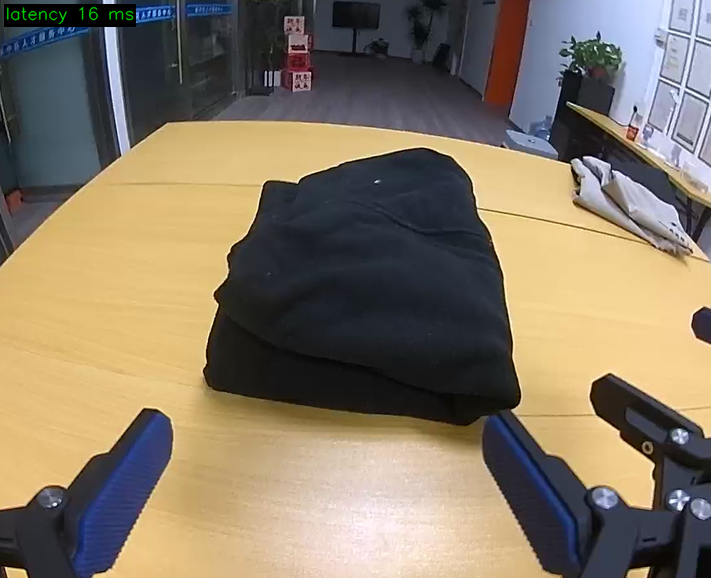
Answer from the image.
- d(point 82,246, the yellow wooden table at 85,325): 15.5 centimeters.
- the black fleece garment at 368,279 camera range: 27.6 centimeters.
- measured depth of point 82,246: 40.2 centimeters.
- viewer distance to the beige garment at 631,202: 60.6 centimeters.
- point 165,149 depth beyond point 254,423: 39.9 centimeters.
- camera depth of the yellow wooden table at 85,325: 30.6 centimeters.
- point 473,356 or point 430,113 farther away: Point 430,113.
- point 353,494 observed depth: 23.3 centimeters.
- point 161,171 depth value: 57.9 centimeters.
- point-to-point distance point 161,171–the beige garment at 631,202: 85.1 centimeters.
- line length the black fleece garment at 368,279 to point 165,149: 59.8 centimeters.
